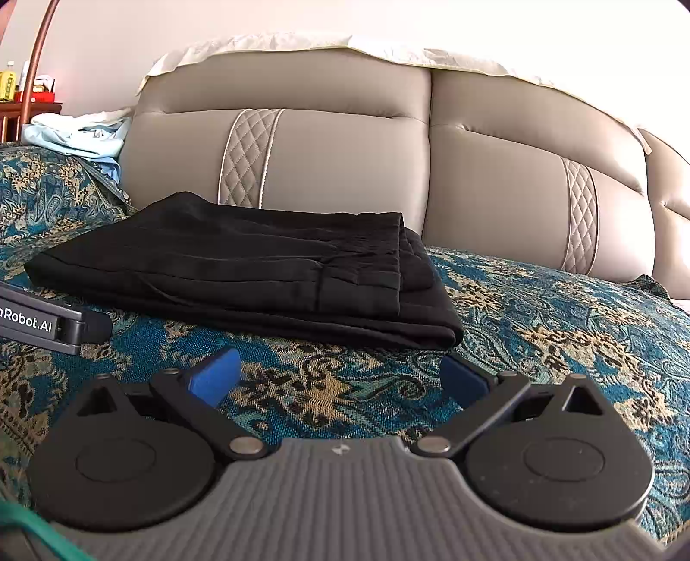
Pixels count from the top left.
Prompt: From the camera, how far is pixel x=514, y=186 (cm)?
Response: 53.6 centimeters

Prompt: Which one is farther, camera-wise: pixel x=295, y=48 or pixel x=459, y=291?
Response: pixel x=295, y=48

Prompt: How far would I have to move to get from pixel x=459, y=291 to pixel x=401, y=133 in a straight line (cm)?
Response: 41.2 centimeters

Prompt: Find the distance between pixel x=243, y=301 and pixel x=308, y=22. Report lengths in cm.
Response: 86.4 centimeters

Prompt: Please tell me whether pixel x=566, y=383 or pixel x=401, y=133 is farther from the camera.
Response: pixel x=401, y=133

